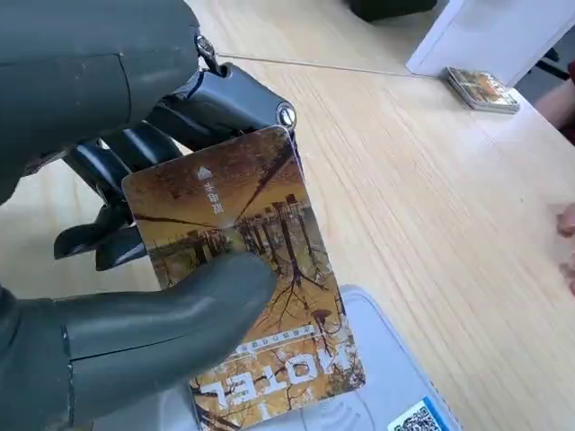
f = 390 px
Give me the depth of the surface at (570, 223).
31.9cm
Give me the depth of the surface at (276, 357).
12.2cm
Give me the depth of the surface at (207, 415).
12.2cm
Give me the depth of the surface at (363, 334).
15.4cm
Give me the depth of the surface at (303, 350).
12.3cm
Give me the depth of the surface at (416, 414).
14.0cm
